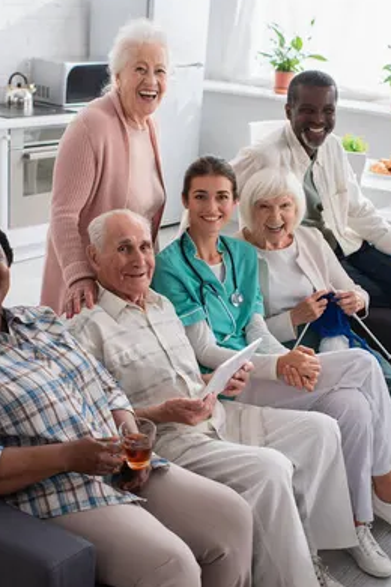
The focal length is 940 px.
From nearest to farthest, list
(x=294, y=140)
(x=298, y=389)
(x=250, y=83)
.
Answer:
(x=298, y=389) → (x=294, y=140) → (x=250, y=83)

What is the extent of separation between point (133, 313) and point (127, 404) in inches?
10.8

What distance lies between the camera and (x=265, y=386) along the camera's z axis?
8.73 ft

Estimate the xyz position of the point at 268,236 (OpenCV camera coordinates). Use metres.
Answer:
(0.22, -0.17, 2.87)

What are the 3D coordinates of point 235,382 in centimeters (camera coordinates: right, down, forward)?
(10, 23, 243)

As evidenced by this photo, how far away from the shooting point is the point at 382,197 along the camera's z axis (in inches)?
195

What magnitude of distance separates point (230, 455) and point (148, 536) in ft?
1.38

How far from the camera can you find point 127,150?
2.80m

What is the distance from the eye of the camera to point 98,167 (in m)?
2.74

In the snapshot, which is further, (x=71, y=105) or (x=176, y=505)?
(x=71, y=105)

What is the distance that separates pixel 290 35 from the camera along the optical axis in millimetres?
6428

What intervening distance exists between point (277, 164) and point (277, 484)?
1.25 meters

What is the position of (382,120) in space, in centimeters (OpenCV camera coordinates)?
(115, -106, 588)

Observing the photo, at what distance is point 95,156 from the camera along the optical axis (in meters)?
2.72

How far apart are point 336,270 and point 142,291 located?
950mm

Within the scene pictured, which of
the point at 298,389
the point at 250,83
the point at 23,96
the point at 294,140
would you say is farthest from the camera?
the point at 250,83

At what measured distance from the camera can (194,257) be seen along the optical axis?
2.57 m

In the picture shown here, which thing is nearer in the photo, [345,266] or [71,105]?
[345,266]

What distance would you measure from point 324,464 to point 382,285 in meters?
1.12

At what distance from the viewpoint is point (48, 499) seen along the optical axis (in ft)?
6.30

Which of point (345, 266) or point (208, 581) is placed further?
point (345, 266)

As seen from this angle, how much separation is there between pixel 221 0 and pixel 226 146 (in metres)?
1.00

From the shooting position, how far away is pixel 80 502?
6.32 feet
